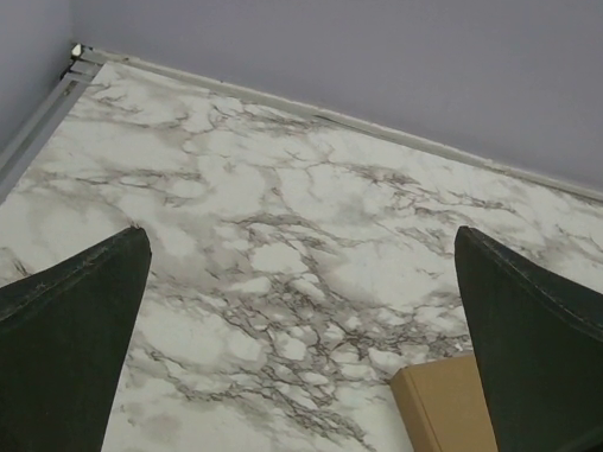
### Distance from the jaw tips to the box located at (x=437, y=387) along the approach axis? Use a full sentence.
The along-axis distance from the fingertips to the box located at (x=437, y=387) works out to 2.3 inches.

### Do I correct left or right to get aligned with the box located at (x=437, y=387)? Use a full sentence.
The side of the gripper that the box located at (x=437, y=387) is on is the right.

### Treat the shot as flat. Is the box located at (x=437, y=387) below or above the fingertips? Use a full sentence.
The box located at (x=437, y=387) appears below the fingertips in the shot.

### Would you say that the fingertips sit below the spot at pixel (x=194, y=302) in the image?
No.

